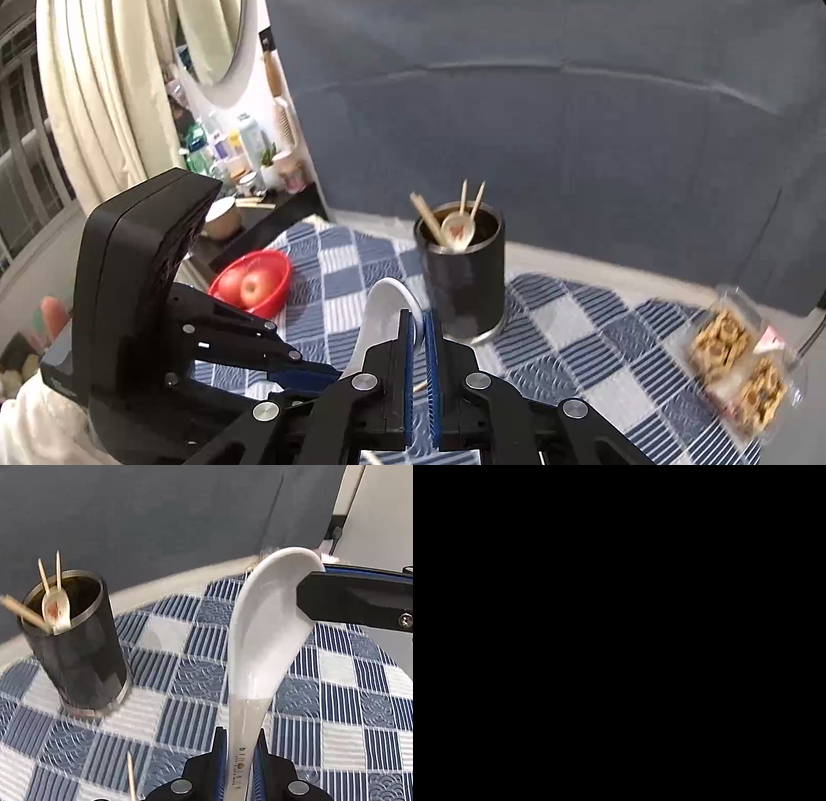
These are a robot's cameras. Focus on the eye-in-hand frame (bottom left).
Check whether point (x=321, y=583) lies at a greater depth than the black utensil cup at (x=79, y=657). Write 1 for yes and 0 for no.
0
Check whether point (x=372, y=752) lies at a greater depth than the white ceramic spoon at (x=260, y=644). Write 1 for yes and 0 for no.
1
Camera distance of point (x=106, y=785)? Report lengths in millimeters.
About 264 mm from the camera.
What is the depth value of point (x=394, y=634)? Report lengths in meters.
Close to 0.651 m.
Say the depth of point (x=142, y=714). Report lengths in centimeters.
It's roughly 33.5 cm from the lens.
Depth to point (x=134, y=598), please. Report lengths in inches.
Maybe 19.6 in.
